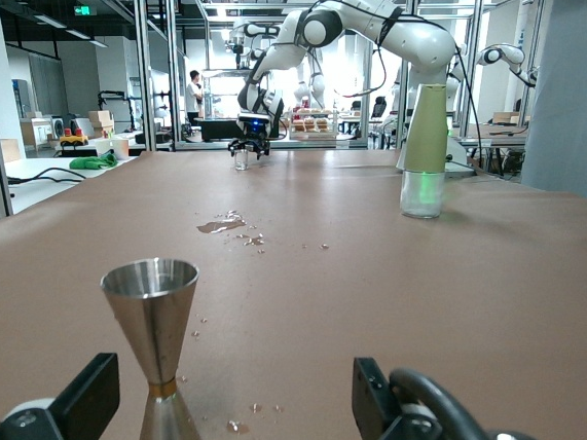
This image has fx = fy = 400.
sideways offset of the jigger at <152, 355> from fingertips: Left: 2 inches
